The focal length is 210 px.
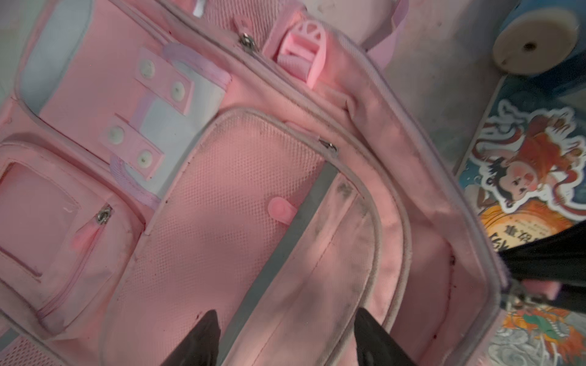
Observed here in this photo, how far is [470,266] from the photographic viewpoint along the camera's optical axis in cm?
9.8

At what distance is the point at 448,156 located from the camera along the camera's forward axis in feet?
0.66

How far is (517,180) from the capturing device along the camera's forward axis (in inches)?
7.67

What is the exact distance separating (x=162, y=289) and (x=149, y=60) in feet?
0.54

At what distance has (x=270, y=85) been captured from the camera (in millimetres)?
139

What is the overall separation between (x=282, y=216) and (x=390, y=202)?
0.07m

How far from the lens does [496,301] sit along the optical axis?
0.295 ft

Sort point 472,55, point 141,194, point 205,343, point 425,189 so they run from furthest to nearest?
point 472,55
point 141,194
point 425,189
point 205,343

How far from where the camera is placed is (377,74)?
12.6 cm

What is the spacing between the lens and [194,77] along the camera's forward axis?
0.503ft

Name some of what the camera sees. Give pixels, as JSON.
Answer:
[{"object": "blue tape roll", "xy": [536, 41]}]

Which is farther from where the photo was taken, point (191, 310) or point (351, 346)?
point (191, 310)

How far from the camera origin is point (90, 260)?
172mm

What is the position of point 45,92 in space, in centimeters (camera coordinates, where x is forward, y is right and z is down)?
(17.2, -20.0, -8.5)

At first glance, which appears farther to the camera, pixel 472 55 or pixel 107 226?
pixel 472 55

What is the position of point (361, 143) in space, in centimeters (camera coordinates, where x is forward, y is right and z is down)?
(13.8, 5.2, -3.5)

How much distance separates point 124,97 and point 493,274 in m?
0.26

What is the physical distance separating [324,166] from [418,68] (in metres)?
0.17
